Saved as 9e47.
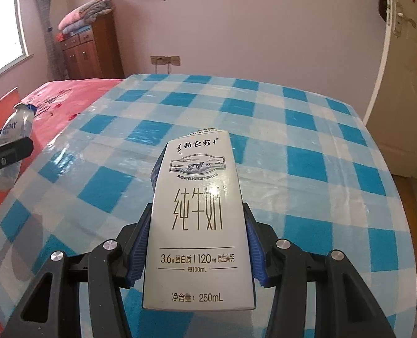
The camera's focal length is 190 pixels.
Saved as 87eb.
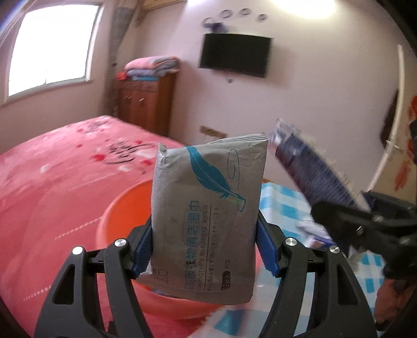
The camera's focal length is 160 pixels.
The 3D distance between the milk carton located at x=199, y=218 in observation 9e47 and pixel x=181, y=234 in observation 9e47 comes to 1.3 centimeters.
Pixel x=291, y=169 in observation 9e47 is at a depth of 21.7 centimeters.
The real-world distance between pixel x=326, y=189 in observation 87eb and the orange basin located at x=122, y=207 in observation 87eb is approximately 23.2 centimeters.
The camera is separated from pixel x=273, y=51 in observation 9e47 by 109.4 centimeters.
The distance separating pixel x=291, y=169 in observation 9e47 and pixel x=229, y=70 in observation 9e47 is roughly 137.8 centimeters.
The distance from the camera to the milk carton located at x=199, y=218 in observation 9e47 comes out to 9.9 centimeters.
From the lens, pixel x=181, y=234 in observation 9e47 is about 9.3 centimeters away.
